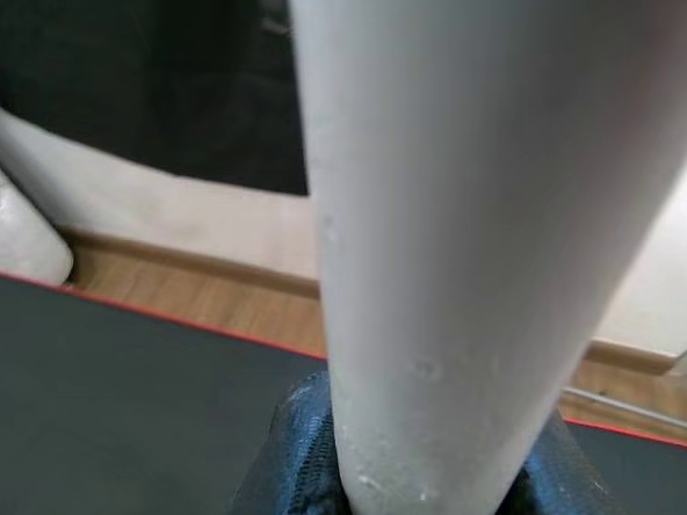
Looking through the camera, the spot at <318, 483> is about 2.5 inches away.
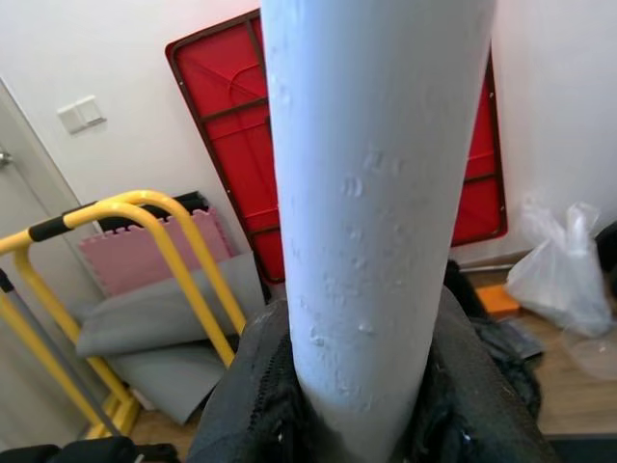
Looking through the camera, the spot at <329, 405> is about 2.5 inches away.
